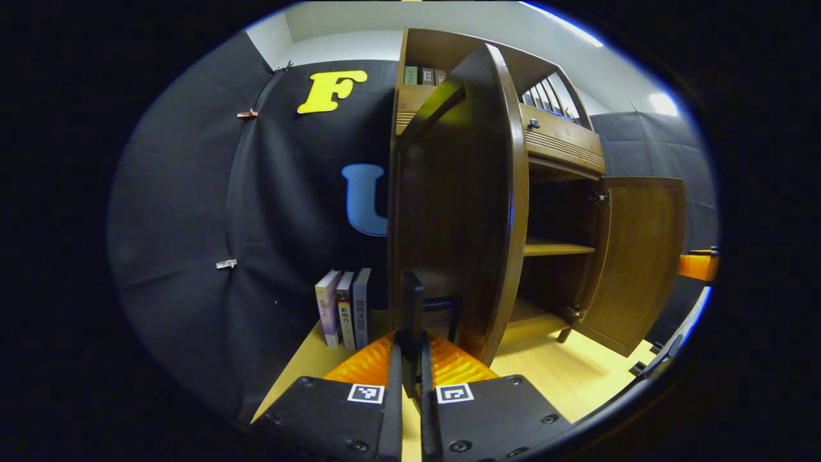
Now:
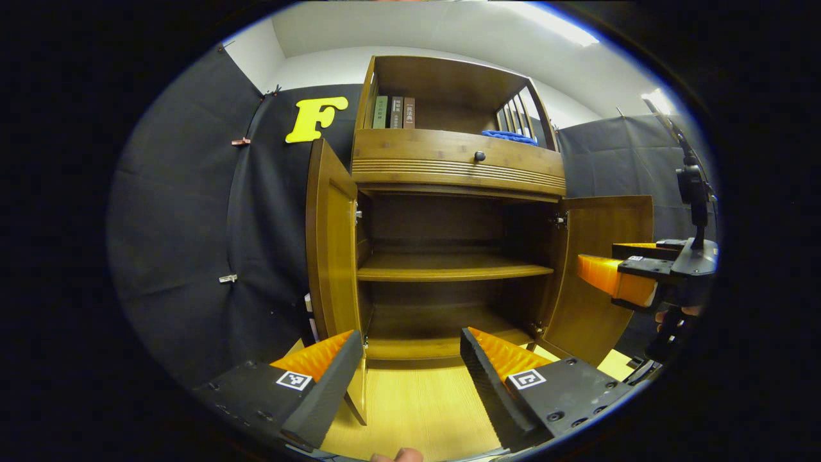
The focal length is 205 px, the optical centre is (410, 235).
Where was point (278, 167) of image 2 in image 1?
[288, 139]
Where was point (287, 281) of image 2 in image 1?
[291, 266]
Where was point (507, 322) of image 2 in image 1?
[538, 307]
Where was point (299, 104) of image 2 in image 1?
[313, 77]
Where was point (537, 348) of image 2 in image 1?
[573, 333]
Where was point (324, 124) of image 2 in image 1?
[342, 95]
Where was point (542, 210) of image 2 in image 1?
[580, 189]
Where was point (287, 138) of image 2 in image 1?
[300, 109]
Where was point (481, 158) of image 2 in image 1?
[536, 125]
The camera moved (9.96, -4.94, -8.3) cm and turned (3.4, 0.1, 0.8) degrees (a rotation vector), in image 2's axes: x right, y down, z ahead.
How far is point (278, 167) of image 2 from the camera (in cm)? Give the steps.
Match in image 1: (288, 139)
Lens distortion: too large to triangulate
Estimated depth ≈ 74.8 cm
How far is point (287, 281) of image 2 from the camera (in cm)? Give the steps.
Match in image 1: (291, 266)
Lens distortion: too large to triangulate
Estimated depth ≈ 81.2 cm
